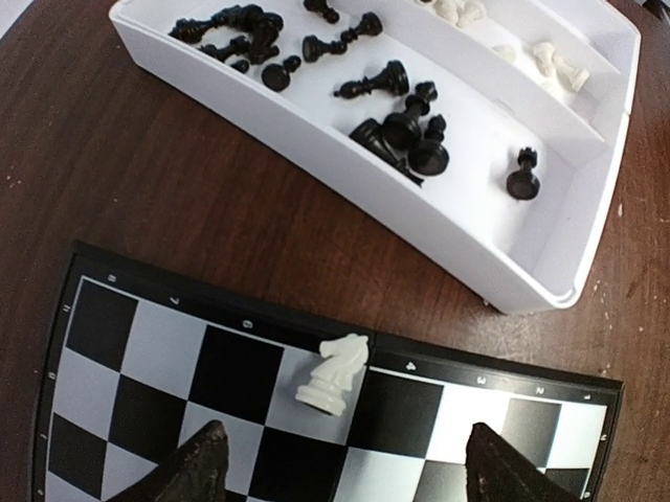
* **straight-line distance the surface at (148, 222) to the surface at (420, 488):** 16.8cm
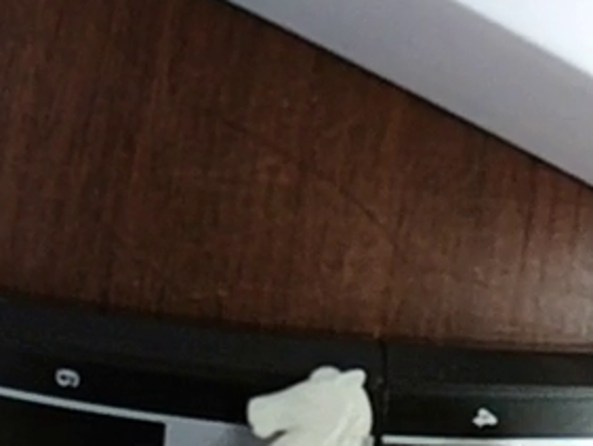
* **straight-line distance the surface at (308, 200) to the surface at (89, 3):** 5.6cm
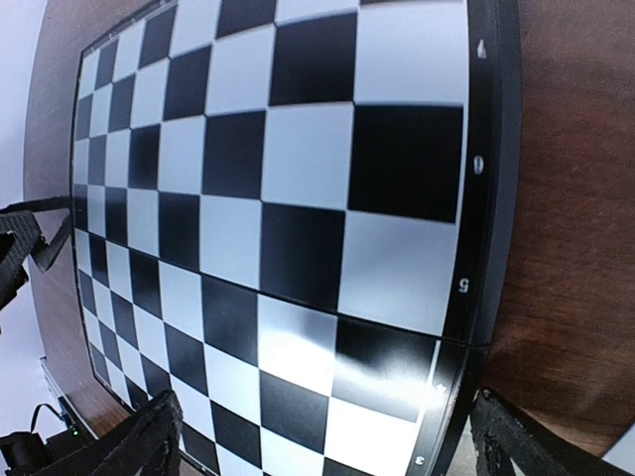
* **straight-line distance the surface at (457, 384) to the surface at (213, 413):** 12.0cm
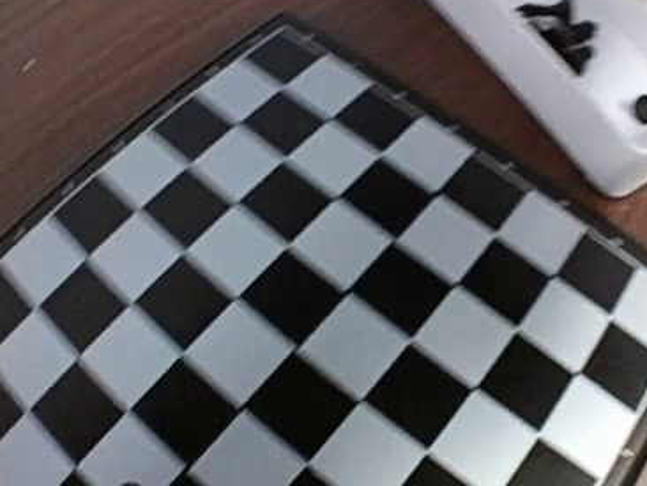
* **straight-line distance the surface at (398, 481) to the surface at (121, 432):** 10.6cm
